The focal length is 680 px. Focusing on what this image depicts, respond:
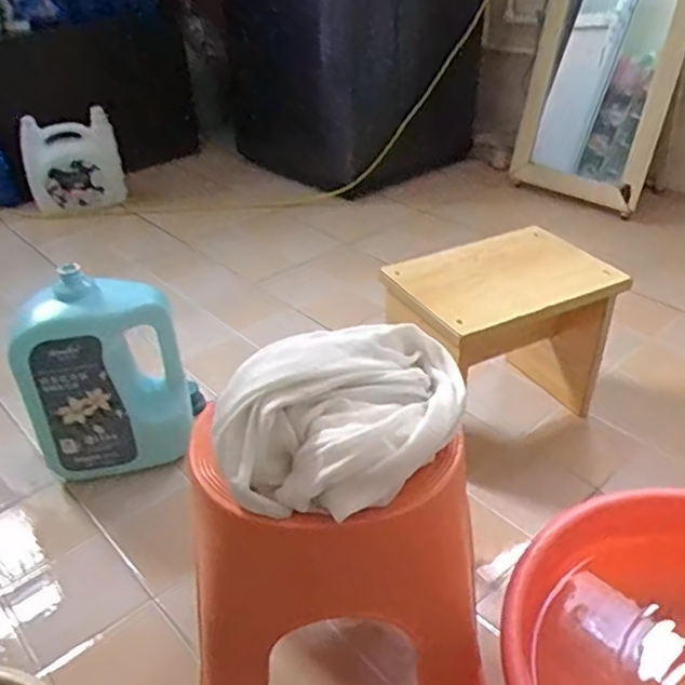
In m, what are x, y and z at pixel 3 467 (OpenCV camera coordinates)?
(-0.541, 0.199, 1.092)

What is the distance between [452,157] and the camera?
2211 millimetres

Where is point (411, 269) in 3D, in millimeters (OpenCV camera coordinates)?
(110, -117, 1100)

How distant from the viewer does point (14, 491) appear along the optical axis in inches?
42.80

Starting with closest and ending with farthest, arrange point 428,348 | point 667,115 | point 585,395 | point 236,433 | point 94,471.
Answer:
point 236,433, point 428,348, point 94,471, point 585,395, point 667,115

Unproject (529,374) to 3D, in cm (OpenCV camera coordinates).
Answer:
(38.3, 6.5, 139.6)

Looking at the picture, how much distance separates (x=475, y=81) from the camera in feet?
7.187

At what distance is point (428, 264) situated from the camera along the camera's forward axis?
1.122 meters

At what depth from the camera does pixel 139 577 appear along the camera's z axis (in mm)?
1119

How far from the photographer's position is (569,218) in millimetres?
1929

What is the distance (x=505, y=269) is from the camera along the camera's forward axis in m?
1.101

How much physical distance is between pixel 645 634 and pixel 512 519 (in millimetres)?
264

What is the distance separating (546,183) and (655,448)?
105.2cm

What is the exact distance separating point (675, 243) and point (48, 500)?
5.309ft

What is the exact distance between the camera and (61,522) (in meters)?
1.090

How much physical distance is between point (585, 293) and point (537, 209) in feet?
3.361

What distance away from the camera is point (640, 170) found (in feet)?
6.063

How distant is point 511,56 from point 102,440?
1.836 m

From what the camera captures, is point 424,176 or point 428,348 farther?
point 424,176

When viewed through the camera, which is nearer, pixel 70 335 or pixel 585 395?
pixel 70 335

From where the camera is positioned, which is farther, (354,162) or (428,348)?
(354,162)

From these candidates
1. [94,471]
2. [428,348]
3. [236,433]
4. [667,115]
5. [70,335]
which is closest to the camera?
[236,433]

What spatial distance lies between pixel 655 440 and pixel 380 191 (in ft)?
3.794
